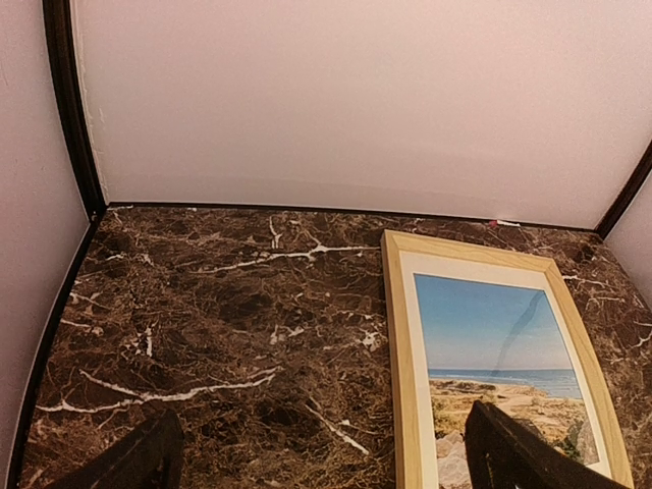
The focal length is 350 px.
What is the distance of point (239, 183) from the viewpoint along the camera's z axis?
56.3cm

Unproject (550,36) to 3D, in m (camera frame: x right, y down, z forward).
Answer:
(0.383, -0.343, 0.412)

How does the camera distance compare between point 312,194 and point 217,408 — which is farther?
point 312,194

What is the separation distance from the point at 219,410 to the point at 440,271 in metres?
0.37

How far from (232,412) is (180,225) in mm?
301

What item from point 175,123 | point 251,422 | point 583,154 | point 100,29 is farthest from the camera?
point 583,154

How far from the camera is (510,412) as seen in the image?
1.148 feet

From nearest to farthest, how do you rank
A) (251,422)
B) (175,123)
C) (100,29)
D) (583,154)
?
(251,422), (100,29), (175,123), (583,154)

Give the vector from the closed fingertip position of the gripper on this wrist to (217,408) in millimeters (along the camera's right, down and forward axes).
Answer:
(-106, 114, 234)

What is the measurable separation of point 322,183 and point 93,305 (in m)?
0.40

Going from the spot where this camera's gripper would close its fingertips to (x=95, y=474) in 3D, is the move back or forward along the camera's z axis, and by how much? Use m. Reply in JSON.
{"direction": "back", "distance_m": 0.039}

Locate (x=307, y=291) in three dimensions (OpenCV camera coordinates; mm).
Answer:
(-13, 61, 457)

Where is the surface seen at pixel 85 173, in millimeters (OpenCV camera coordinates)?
(-381, -118, 479)

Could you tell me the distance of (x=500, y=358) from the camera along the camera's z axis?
407 mm

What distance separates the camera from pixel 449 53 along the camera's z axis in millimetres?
439

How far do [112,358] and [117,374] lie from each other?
0.073ft

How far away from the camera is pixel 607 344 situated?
449mm

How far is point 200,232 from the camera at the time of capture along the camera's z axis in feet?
1.66

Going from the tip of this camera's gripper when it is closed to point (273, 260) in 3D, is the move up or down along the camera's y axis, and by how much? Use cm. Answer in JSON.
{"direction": "up", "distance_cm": 3.3}

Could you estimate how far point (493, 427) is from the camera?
0.248 ft

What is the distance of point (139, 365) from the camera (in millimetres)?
341

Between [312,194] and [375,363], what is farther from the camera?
[312,194]

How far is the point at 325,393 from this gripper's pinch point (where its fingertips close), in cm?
28.6

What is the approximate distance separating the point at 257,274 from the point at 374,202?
10.46 inches

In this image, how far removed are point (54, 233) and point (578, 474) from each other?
585 millimetres

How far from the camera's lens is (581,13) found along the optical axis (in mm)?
376

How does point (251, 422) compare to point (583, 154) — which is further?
point (583, 154)
